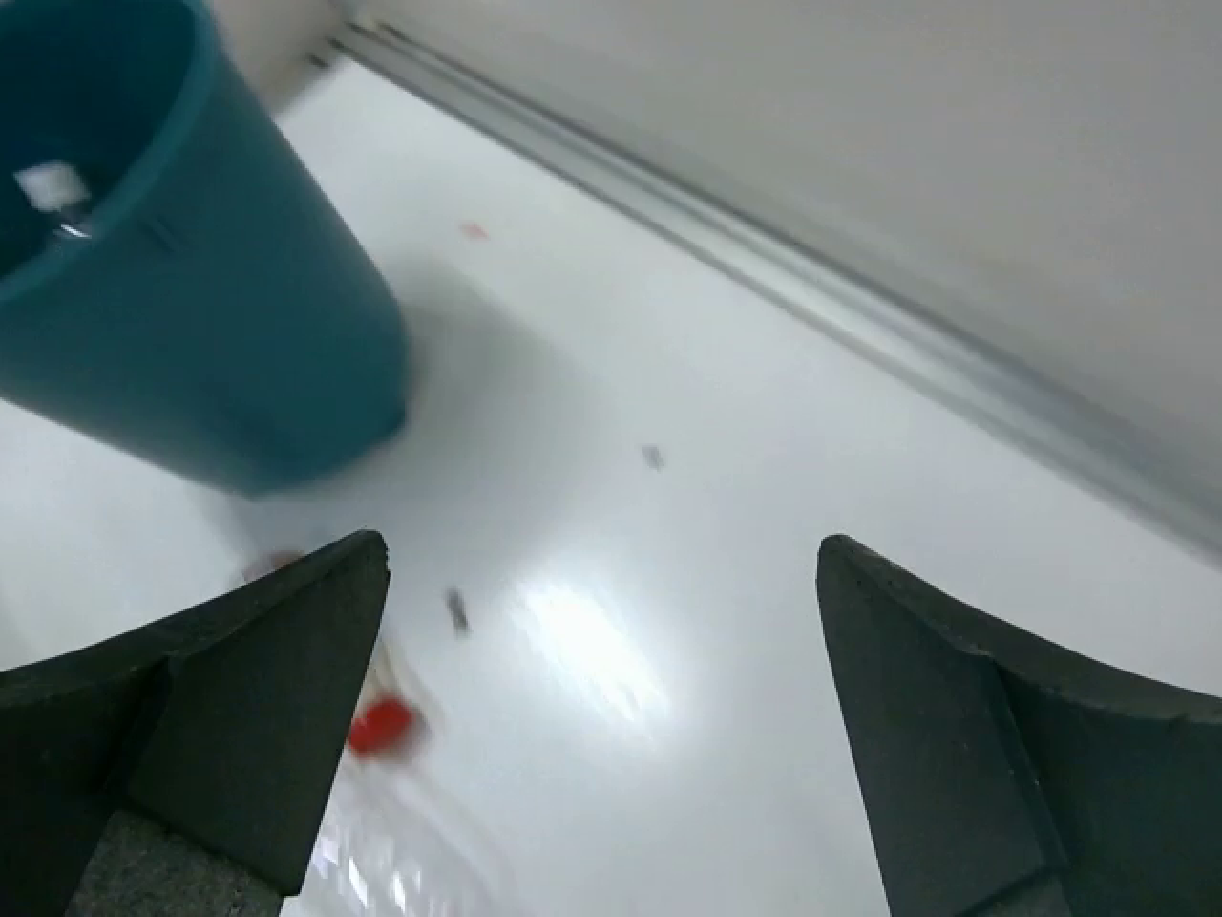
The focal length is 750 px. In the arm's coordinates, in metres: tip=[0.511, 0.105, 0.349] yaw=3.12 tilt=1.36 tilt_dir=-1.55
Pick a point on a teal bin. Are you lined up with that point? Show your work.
Teal bin: pixel (218, 335)
Where the gripper would land if lowered vertically: (726, 744)
Gap right in the image ≈ -0.243 m
Gap up in the image ≈ 0.184 m
Image right, in the arm's axes = (cos(yaw), sin(yaw)) = (cos(3.12), sin(3.12)) = (-1.000, 0.022)
Image up, in the arm's axes = (-sin(yaw), cos(yaw)) = (-0.022, -1.000)
Move = gap right × image right + gap up × image up = -0.243 × (-1.000, 0.022) + 0.184 × (-0.022, -1.000) = (0.239, -0.189) m
New position = tip + move = (0.511, 0.105) + (0.239, -0.189) = (0.750, -0.084) m
Distance to move = √(0.239² + (-0.189)²) = 0.305 m
Lined up (within 0.02 m)? 0.305 ≥ 0.02, so no
